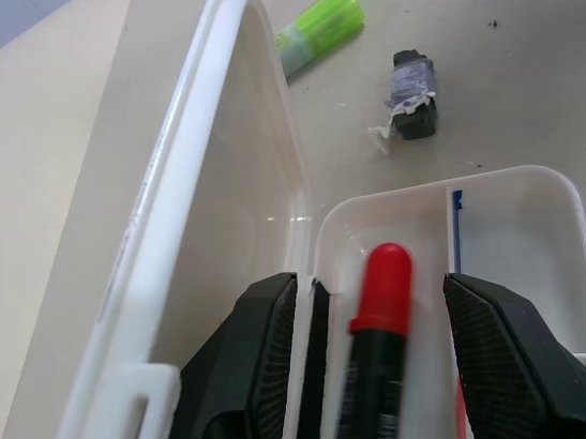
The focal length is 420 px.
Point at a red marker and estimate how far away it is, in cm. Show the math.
Location: (370, 364)
Edges: (347, 376), (402, 383)
Size in pixels = sqrt((402 - 347)^2 + (383 - 376)^2) = 55 px
Actual size ≈ 1.9 cm
Distance from the camera = focal length * actual size / size in pixels = 420 * 1.9 / 55 = 14.5 cm
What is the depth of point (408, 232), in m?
0.174
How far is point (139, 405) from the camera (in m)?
0.060
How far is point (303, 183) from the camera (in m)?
0.192
